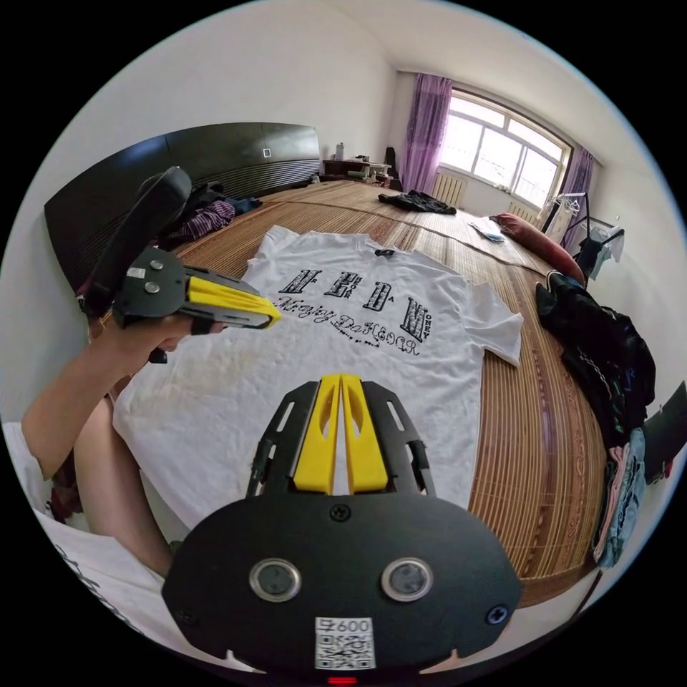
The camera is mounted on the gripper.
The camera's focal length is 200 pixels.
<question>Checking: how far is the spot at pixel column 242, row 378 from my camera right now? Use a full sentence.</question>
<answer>Along the camera's viewing axis, the spot at pixel column 242, row 378 is 25.8cm out.</answer>
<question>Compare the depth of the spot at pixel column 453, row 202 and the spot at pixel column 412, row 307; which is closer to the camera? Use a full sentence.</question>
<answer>Weighing the spot at pixel column 453, row 202 against the spot at pixel column 412, row 307 for camera distance, the nearer is the spot at pixel column 412, row 307.</answer>
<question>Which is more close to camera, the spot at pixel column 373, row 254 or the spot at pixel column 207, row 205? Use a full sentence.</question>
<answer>Out of the spot at pixel column 373, row 254 and the spot at pixel column 207, row 205, closest to the camera is the spot at pixel column 373, row 254.</answer>
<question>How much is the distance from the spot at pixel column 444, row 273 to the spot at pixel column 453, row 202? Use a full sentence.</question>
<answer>From the spot at pixel column 444, row 273 to the spot at pixel column 453, row 202 it is 356.0cm.</answer>
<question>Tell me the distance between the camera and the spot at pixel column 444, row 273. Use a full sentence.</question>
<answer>From the lens, the spot at pixel column 444, row 273 is about 45.3cm away.</answer>
